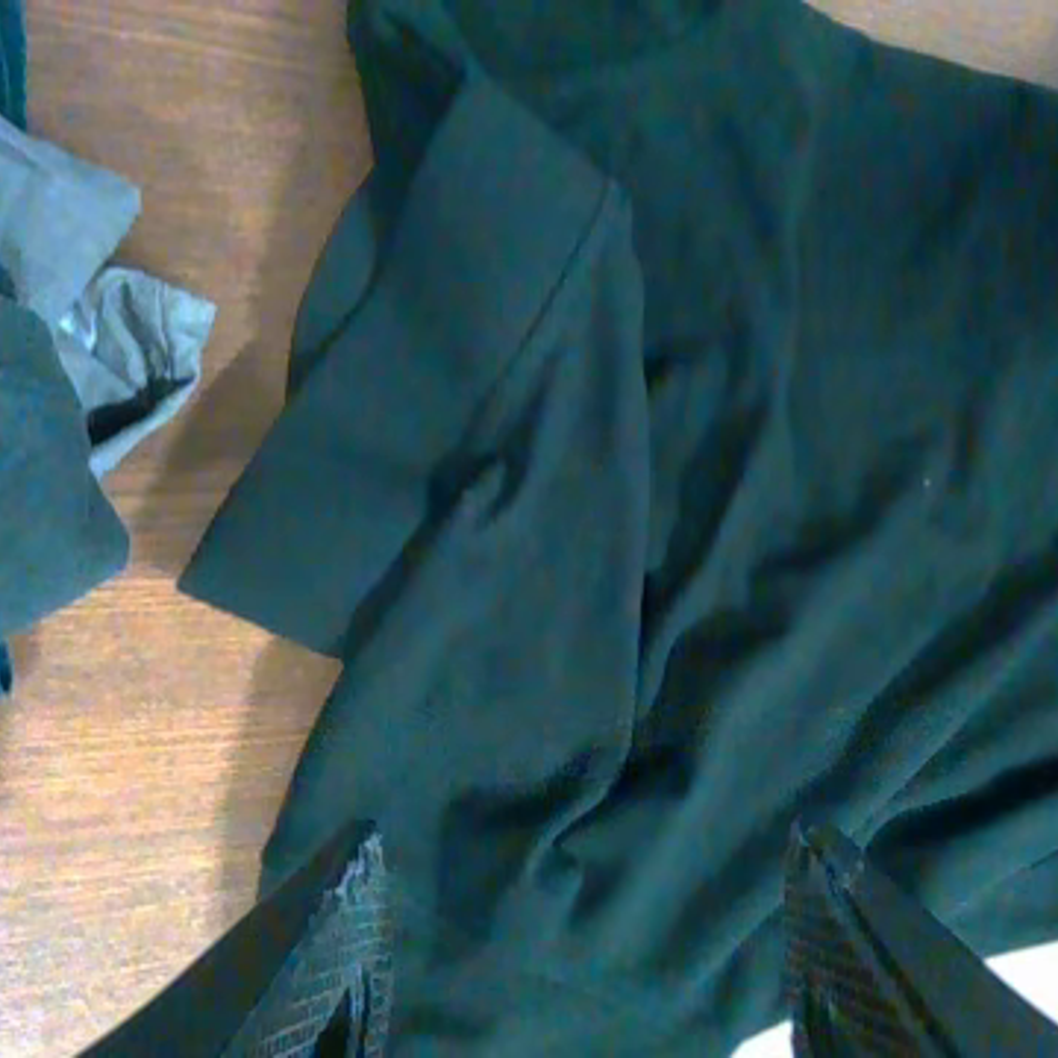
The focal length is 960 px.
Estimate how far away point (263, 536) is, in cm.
31.7
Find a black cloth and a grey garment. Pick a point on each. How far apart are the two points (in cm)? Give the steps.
Black cloth: at (789, 501), depth ~ 38.0 cm
Grey garment: at (136, 324), depth ~ 28.8 cm
Offset in the image plane ~ 22.2 cm
Depth offset = 38.0 - 28.8 = 9.2 cm
Distance = sqrt(offset in the image plane**2 + depth offset**2) = sqrt(22.2**2 + 9.2**2) = 24.0 cm
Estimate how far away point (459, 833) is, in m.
0.331
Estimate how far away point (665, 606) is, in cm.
35.5
